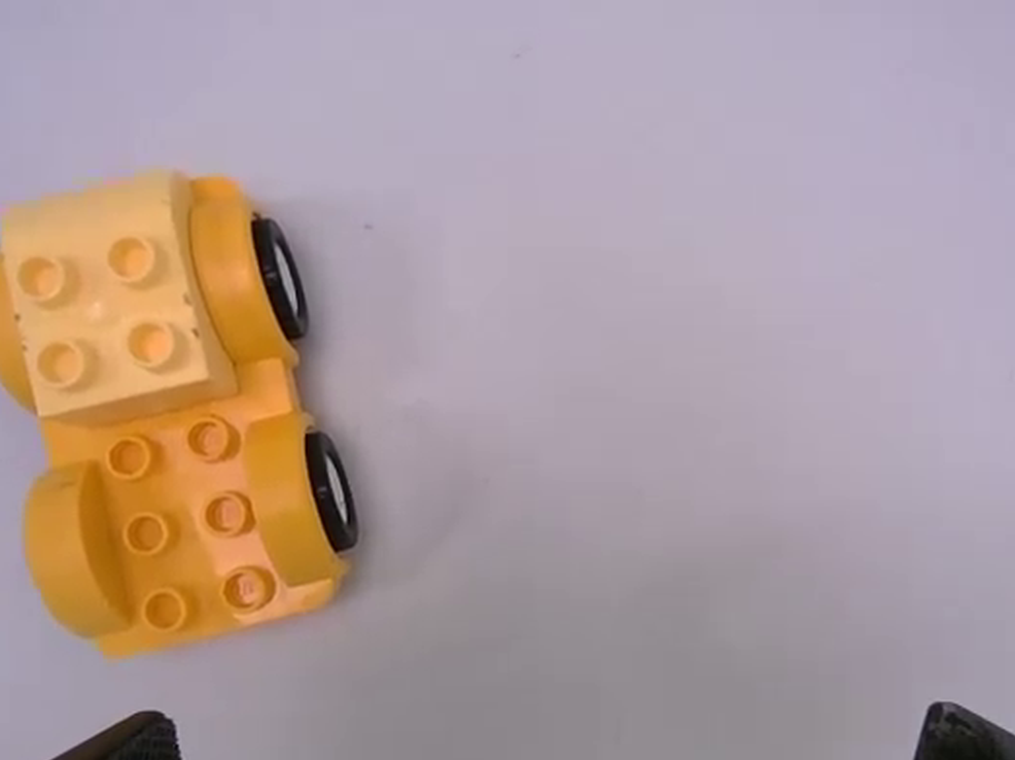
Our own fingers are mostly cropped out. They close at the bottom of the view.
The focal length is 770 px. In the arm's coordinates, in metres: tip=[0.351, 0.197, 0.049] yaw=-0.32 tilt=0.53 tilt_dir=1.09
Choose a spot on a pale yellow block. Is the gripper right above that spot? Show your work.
Pale yellow block: pixel (121, 343)
Spot straight below the gripper: (514, 648)
Gap right in the image ≈ -0.073 m
Gap up in the image ≈ 0.062 m
Image right, in the arm's axes = (cos(yaw), sin(yaw)) = (cos(-0.32), sin(-0.32)) = (0.949, -0.315)
Image up, in the arm's axes = (-sin(yaw), cos(yaw)) = (0.315, 0.949)
Move = gap right × image right + gap up × image up = -0.073 × (0.949, -0.315) + 0.062 × (0.315, 0.949) = (-0.050, 0.082) m
New position = tip + move = (0.351, 0.197) + (-0.050, 0.082) = (0.301, 0.279) m
Distance to move = √((-0.050)² + 0.082²) = 0.096 m
Lined up (within 0.02 m)? 0.096 ≥ 0.02, so no
